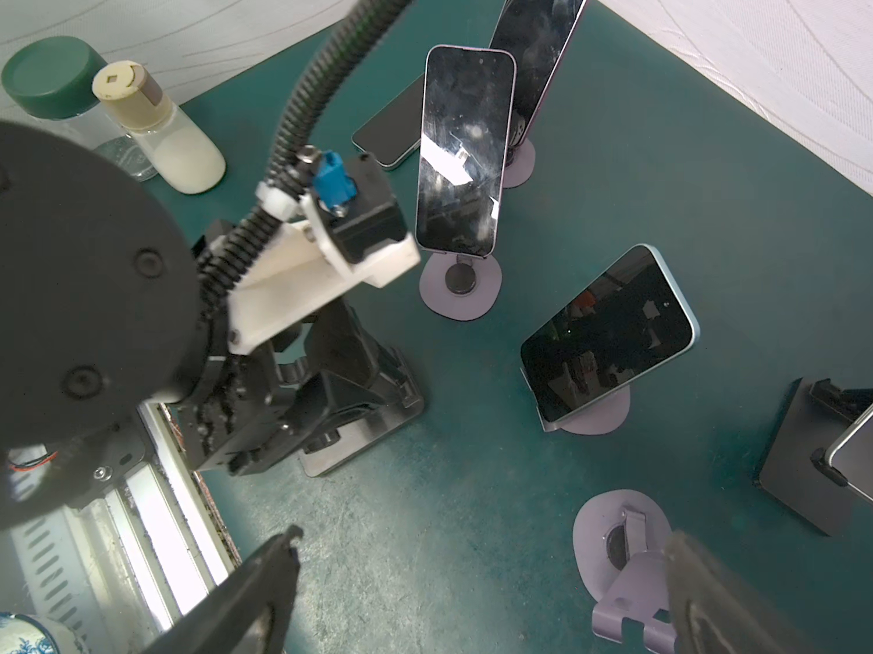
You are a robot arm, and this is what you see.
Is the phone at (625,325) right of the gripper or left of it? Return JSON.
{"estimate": "right"}
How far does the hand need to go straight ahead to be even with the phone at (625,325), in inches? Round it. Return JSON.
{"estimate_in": 7}
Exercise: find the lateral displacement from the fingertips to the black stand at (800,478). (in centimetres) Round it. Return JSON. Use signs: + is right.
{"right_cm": 27}
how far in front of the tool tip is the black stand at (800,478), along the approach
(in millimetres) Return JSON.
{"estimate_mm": 179}
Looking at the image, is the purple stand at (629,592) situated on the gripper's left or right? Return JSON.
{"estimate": "right"}
